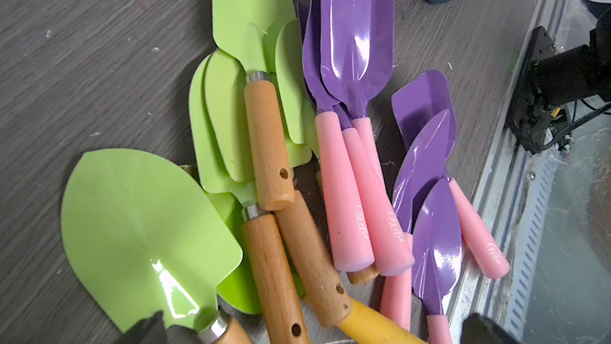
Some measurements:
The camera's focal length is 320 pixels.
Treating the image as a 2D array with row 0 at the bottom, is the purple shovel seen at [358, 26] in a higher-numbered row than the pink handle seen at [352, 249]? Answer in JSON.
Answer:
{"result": "yes"}
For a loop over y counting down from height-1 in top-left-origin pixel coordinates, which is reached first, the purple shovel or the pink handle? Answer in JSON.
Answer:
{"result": "the pink handle"}
